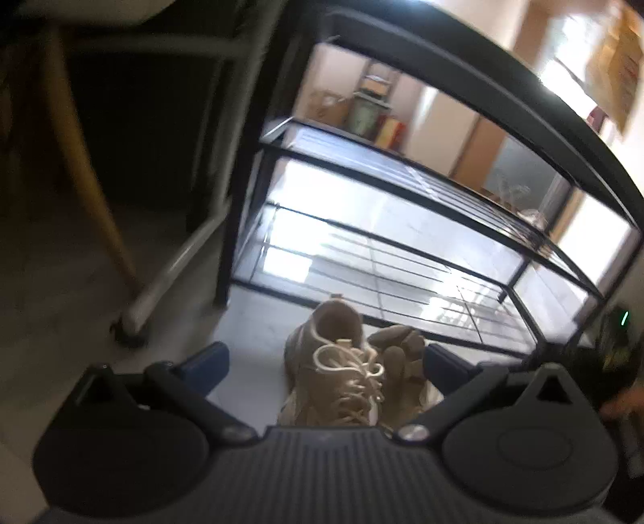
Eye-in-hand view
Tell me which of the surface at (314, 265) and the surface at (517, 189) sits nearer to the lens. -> It looks like the surface at (314, 265) is nearer.
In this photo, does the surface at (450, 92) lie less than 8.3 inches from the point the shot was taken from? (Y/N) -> N
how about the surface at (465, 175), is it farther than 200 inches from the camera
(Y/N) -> N
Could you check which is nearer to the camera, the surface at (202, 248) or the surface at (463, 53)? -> That's the surface at (463, 53).
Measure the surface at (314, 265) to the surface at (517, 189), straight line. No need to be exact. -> Just about 109 inches.
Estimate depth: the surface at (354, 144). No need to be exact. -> Around 23 inches.
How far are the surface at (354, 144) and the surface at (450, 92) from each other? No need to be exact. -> That's roughly 9 inches.
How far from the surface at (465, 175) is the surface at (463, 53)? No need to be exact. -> It comes to 104 inches.
